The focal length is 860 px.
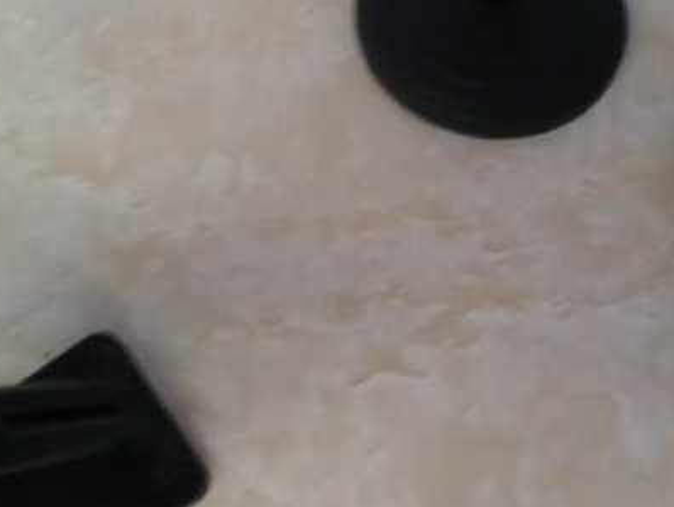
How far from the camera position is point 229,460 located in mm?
295

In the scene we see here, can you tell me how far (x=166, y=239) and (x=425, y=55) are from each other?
0.404ft

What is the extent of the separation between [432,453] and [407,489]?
15mm

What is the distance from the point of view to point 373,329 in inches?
12.20

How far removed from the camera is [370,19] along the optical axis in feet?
1.128

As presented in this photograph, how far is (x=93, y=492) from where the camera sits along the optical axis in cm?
28.6

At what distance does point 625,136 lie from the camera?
0.334 m

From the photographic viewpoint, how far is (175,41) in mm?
354

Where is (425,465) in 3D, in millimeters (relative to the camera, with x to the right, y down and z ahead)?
(31, 73, 293)

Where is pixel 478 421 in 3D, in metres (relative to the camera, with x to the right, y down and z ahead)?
(0.050, 0.059, 0.298)

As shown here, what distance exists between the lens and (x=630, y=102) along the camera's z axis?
0.340 meters

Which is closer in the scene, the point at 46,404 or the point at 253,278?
the point at 46,404

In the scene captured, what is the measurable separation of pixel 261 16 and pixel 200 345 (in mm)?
141

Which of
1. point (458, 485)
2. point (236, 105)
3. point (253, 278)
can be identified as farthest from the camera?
point (236, 105)

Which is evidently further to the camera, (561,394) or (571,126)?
(571,126)

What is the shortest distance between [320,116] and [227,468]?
14.0 centimetres

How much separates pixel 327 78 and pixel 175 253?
93 millimetres

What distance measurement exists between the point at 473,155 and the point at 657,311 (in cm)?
9.3

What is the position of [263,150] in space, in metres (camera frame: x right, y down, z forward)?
(-0.029, -0.040, 0.335)

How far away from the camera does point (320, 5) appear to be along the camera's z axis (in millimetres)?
358

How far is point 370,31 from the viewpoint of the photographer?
34.2 centimetres

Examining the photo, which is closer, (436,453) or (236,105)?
(436,453)

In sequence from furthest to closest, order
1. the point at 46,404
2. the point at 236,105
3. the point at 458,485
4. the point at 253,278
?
the point at 236,105 > the point at 253,278 > the point at 458,485 > the point at 46,404
